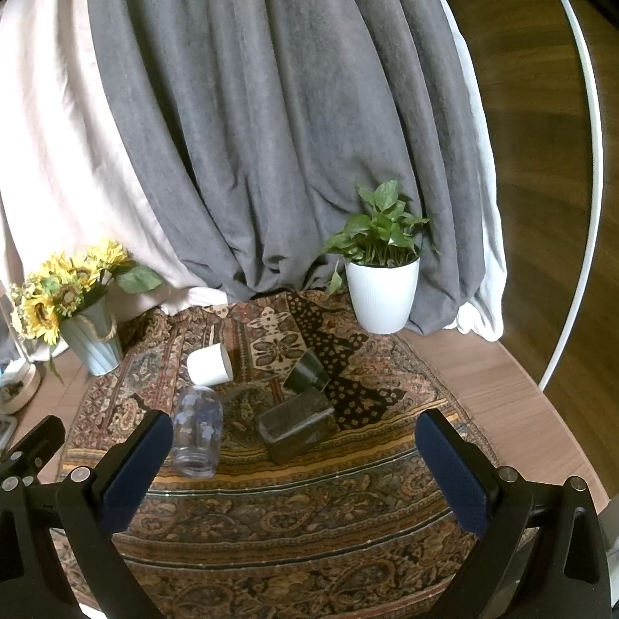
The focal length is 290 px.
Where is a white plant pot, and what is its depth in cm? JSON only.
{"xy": [383, 293], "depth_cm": 49.1}
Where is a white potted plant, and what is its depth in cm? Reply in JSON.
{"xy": [366, 235], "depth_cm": 45.8}
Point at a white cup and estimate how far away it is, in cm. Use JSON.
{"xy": [208, 364], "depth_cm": 46.3}
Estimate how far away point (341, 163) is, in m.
0.485
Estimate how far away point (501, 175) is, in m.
0.360
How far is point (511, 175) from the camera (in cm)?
33.6
